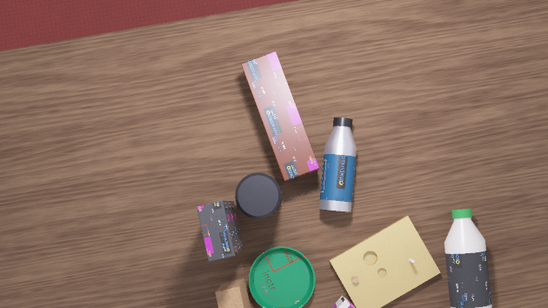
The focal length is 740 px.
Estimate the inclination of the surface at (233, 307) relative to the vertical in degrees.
90 deg.

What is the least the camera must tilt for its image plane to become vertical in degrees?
86 deg.

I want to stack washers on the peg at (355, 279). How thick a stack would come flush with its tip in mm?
9 mm.

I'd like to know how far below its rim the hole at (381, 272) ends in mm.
7 mm.

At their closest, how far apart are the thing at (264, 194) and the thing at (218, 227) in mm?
11 mm.

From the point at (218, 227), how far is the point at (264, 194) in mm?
107 mm.

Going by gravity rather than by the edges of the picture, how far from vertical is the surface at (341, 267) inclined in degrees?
89 deg.

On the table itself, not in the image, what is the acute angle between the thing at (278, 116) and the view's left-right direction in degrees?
70 deg.

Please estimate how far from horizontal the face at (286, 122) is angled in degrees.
0 deg.

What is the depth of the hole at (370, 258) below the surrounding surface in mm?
10 mm.

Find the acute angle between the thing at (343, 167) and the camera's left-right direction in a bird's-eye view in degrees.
85 deg.

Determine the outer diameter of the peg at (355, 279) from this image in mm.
10 mm.

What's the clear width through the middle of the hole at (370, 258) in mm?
22 mm.

